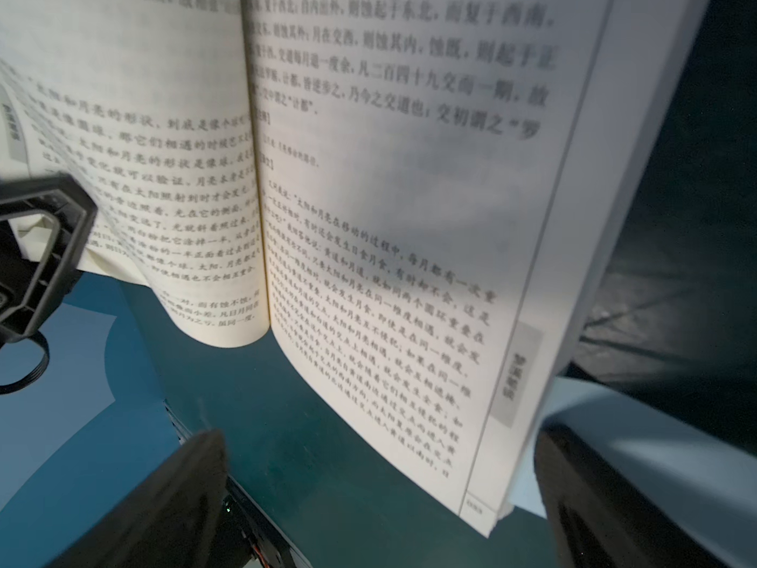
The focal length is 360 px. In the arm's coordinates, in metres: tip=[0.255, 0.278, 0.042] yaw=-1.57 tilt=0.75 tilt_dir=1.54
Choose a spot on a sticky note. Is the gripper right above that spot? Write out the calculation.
Sticky note: pixel (523, 496)
Spot straight below the gripper: (445, 406)
Gap right in the image ~ 0.026 m
Gap up in the image ~ -0.020 m
Image right, in the arm's axes = (cos(yaw), sin(yaw)) = (cos(-1.57), sin(-1.57)) = (0.001, -1.000)
Image up, in the arm's axes = (-sin(yaw), cos(yaw)) = (1.000, 0.001)
Move = gap right * image right + gap up * image up = 0.026 * (0.001, -1.000) + (-0.020) * (1.000, 0.001) = (-0.020, -0.026) m
New position = tip + move = (0.255, 0.278) + (-0.020, -0.026) = (0.235, 0.252) m
Distance to move = sqrt((-0.020)**2 + (-0.026)**2) = 0.033 m
Lined up (within 0.02 m)? 0.033 >= 0.02, so no
